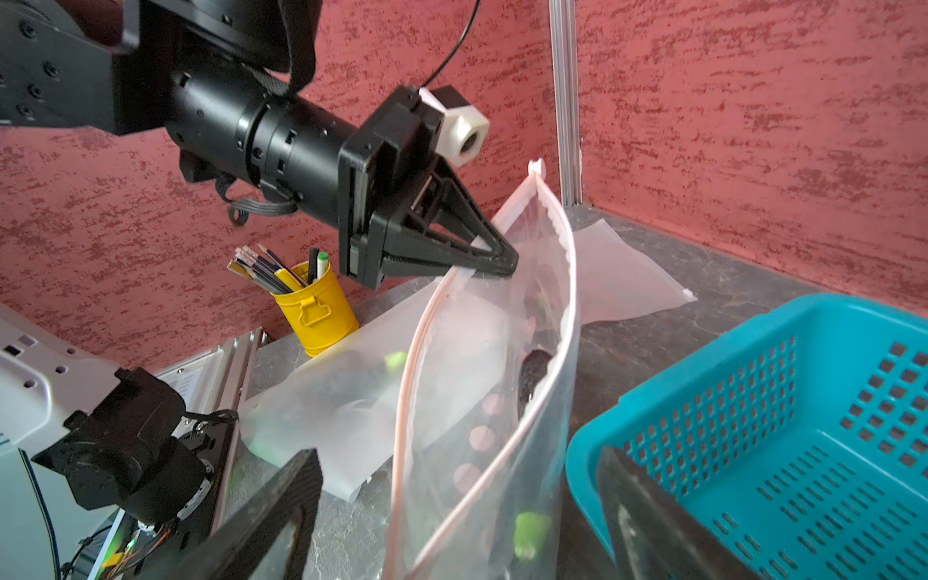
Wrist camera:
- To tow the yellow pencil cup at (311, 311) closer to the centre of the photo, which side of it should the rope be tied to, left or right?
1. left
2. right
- 2
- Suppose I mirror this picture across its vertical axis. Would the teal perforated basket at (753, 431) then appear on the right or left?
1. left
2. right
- 1
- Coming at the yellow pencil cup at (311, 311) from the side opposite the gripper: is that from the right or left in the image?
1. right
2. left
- 2
